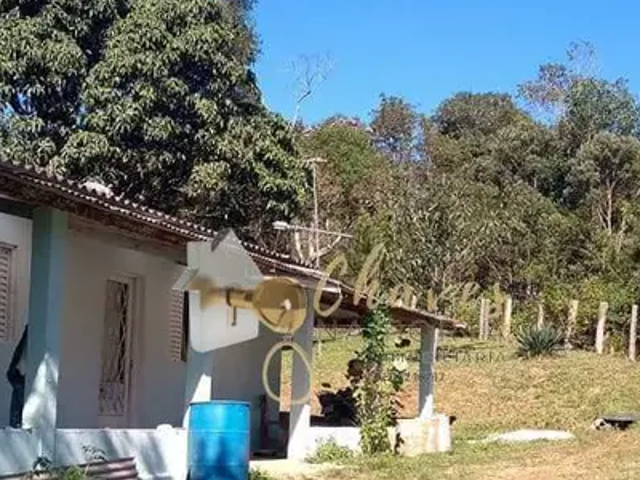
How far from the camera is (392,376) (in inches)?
540

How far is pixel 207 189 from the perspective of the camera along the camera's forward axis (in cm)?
1970

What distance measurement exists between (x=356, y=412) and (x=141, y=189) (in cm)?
778

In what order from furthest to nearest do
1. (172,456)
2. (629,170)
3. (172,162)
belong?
(629,170) > (172,162) > (172,456)

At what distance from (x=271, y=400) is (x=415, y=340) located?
8.94 meters

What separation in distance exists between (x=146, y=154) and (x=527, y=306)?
42.5 ft

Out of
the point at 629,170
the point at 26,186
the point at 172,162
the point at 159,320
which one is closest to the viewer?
the point at 26,186

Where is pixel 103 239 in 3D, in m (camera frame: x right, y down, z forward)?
(-1.99, 0.00, 9.38)

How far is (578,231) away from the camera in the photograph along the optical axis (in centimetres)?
3493

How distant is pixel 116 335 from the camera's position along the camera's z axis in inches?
446

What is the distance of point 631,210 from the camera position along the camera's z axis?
32.2m

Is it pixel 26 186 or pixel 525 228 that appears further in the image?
pixel 525 228

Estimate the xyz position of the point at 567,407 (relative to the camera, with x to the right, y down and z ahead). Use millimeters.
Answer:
(4350, 2943, 17566)

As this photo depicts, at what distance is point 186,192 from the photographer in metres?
20.0

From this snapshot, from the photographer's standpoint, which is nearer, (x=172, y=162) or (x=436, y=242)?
(x=172, y=162)

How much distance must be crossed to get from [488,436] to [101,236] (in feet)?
28.2

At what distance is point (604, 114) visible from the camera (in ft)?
132

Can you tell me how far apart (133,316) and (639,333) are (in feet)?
58.6

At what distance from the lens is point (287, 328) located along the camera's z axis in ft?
40.6

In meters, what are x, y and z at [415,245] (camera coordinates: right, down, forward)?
(2.93, 0.20, 31.17)

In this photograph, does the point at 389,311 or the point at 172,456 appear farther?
the point at 389,311

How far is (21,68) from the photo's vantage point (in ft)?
60.5

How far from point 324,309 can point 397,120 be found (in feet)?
111
